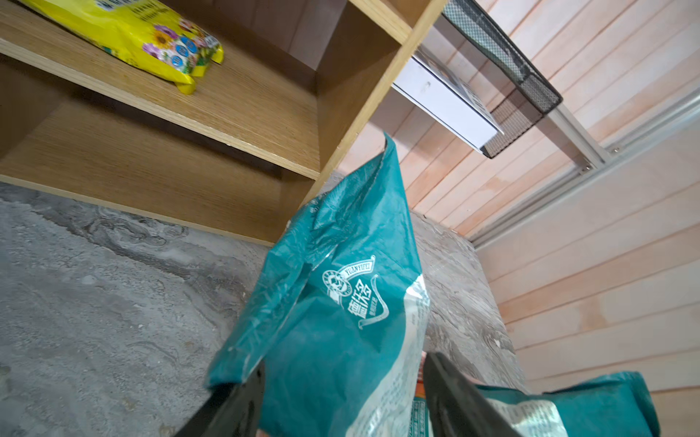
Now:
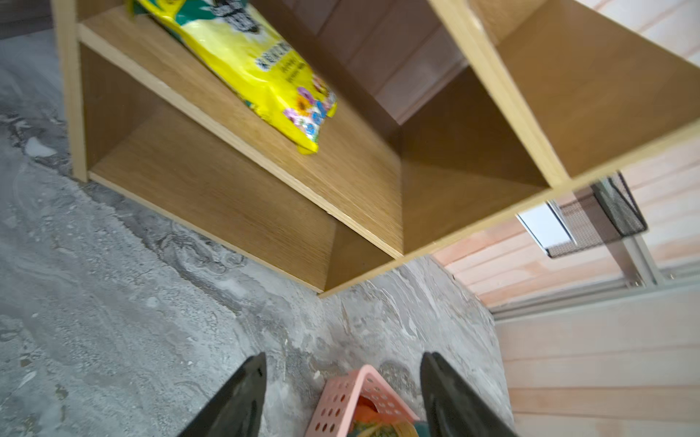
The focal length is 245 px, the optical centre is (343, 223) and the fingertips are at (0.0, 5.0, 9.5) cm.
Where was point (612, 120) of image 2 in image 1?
out of view
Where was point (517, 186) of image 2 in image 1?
[384, 60]
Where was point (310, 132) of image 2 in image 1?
[178, 64]
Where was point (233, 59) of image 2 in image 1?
[72, 4]
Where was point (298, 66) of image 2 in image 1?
[157, 10]
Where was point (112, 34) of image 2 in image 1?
out of view
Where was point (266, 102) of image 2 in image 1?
[123, 44]
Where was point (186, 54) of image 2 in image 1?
[27, 14]
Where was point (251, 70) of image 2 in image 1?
[93, 12]
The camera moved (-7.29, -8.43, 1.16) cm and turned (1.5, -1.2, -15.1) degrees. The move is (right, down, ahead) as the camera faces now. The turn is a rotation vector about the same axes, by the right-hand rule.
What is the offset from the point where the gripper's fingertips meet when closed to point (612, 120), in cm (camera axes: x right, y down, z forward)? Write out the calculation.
In image 1: out of view, so can't triangulate
Estimated depth ≈ 16.9 cm
Right of the camera ≈ 18.6 cm
Down from the camera ≈ -6.7 cm
From the fingertips = (right, down, depth) - fingertips = (18.6, -6.7, 16.9) - (0.0, 5.0, 9.5) = (18.6, -11.7, 7.4) cm
Would closing now pinch that exact spot? no
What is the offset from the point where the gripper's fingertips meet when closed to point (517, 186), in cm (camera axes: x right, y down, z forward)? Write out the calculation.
In image 1: (384, 60)
Lens distortion: small, but non-square pixels can throw off triangulation
Estimated depth ≈ 20.2 cm
Right of the camera ≈ 14.4 cm
Down from the camera ≈ -2.9 cm
From the fingertips = (right, down, depth) - fingertips = (14.4, -2.9, 20.2) - (0.0, 5.0, 9.5) = (14.4, -7.9, 10.7) cm
Would closing now pinch that exact spot? no
